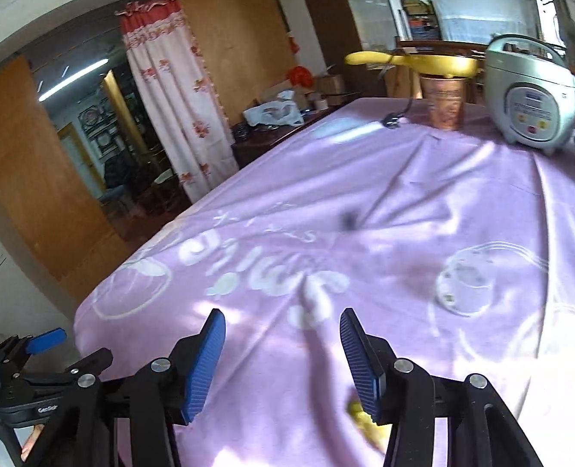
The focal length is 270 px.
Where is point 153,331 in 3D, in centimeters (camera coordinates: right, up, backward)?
(-14.9, -10.7, -25.3)

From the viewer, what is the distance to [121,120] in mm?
2983

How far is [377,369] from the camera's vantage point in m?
0.07

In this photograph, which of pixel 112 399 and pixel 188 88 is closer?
pixel 112 399

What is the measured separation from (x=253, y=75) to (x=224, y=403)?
2.27 meters

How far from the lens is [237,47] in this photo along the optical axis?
171.0 centimetres

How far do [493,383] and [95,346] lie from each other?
41.0 cm

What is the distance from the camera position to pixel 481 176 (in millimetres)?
299

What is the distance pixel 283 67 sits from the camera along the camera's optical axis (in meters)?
2.11

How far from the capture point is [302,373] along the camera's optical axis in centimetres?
18.3

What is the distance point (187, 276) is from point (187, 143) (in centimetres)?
160.9

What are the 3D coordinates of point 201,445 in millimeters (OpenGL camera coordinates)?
(-67, -163, -148)

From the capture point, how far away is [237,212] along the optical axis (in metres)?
0.39

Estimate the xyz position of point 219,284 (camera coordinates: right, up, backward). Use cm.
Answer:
(-7.7, -5.7, -28.7)

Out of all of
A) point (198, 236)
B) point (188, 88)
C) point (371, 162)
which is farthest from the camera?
point (188, 88)

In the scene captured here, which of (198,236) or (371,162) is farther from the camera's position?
(371,162)

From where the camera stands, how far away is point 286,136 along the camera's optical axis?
172.7 centimetres

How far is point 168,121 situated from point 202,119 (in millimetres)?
247

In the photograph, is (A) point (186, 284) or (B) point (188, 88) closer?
(A) point (186, 284)

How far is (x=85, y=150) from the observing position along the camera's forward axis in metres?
3.67

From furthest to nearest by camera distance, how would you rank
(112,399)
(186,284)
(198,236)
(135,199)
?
(135,199), (198,236), (186,284), (112,399)

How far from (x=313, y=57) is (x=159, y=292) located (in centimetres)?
253.0

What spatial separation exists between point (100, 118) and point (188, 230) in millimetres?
5249
